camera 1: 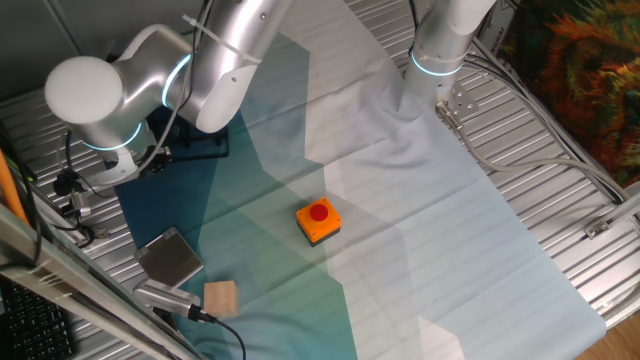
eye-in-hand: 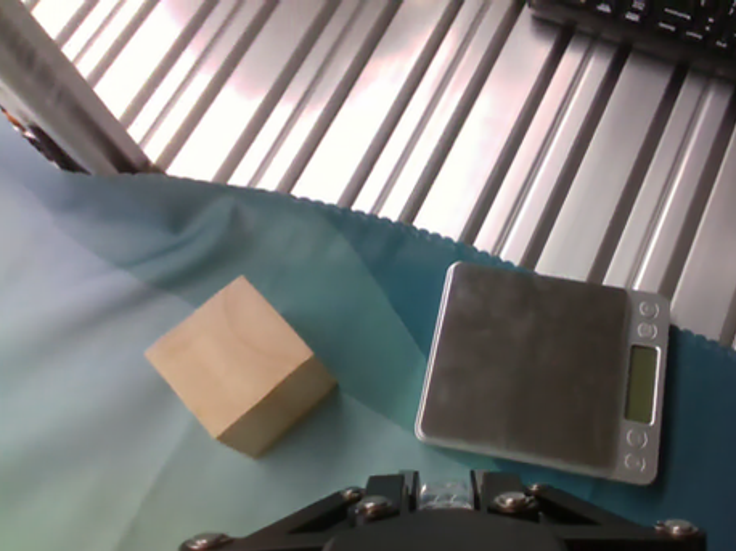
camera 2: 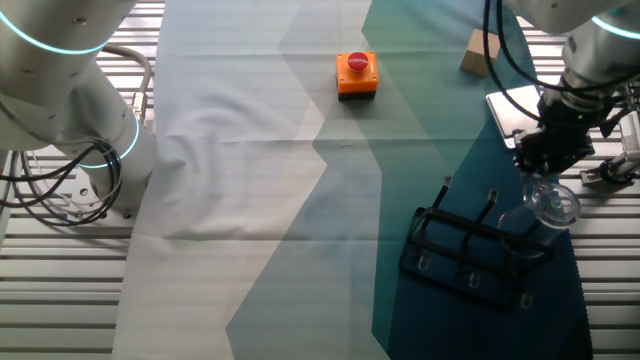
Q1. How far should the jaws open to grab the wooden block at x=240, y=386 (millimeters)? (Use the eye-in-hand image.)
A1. Best guess: 59 mm.

